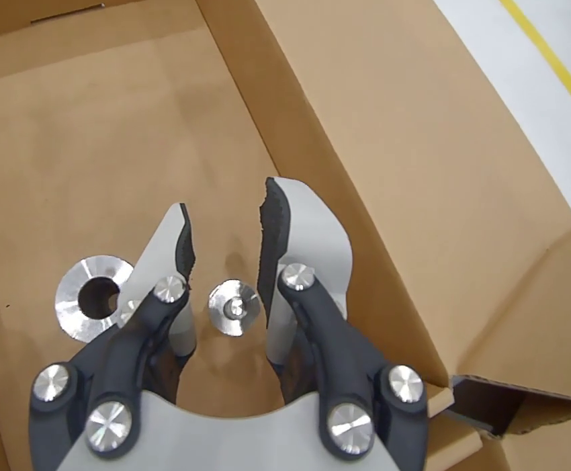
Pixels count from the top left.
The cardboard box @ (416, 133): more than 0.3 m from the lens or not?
No.
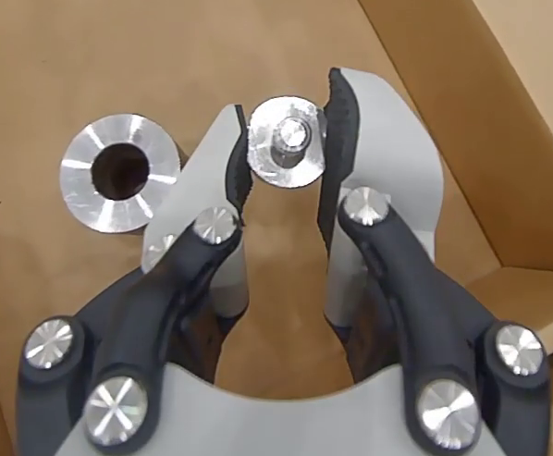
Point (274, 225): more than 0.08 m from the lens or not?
Yes.
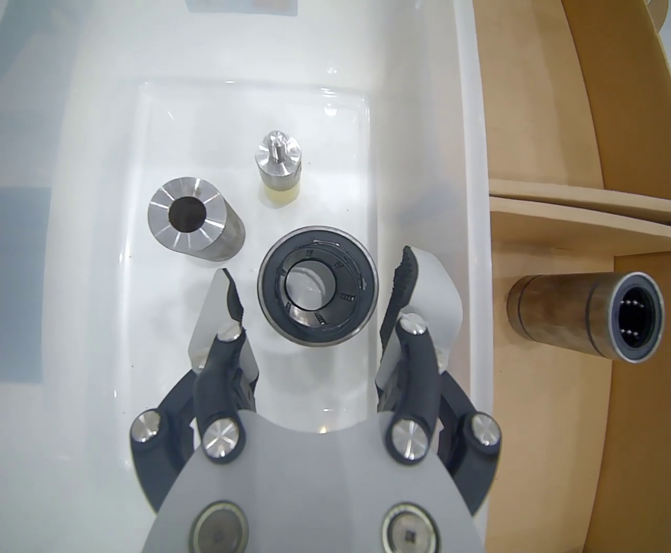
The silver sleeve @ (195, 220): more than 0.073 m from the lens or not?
Yes.
